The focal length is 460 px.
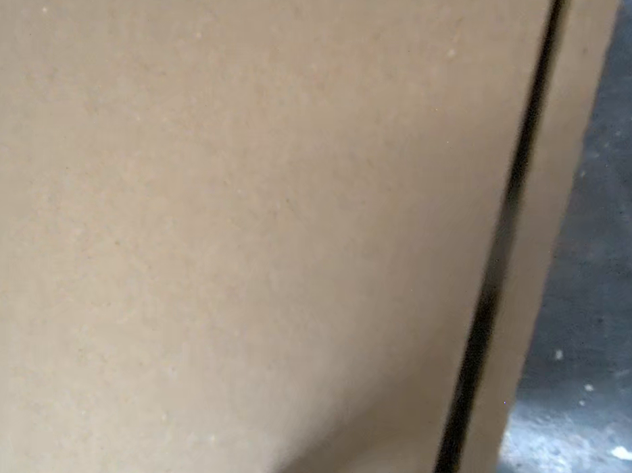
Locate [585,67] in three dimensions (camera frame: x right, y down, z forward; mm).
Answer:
(46, -27, 76)

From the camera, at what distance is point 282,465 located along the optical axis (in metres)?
0.09

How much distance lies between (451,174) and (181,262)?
5.9cm

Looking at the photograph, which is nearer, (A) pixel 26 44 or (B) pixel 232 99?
(B) pixel 232 99

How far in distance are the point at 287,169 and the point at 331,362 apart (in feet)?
0.12

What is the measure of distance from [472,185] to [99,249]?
83 millimetres

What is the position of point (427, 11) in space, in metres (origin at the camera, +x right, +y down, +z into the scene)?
(0.020, -0.037, 0.083)

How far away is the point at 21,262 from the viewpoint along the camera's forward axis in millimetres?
118

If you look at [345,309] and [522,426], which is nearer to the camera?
[345,309]

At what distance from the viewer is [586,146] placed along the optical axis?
0.400 ft

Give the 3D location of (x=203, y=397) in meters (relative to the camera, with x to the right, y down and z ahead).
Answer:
(-0.025, 0.033, 0.099)

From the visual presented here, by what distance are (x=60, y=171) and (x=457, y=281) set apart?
94 mm

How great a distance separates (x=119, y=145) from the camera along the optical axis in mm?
107

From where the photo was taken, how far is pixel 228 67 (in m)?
0.10

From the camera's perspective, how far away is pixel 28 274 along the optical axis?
117 mm

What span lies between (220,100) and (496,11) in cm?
5.5

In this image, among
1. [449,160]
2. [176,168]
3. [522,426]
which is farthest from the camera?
[522,426]

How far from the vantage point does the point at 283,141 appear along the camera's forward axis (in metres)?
0.09

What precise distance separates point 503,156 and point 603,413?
9.1cm

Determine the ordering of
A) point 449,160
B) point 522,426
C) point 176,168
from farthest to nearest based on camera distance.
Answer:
point 522,426 → point 176,168 → point 449,160

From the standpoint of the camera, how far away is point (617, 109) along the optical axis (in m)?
0.12

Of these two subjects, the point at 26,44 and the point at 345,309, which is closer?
the point at 345,309

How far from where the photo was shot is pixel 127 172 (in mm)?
106
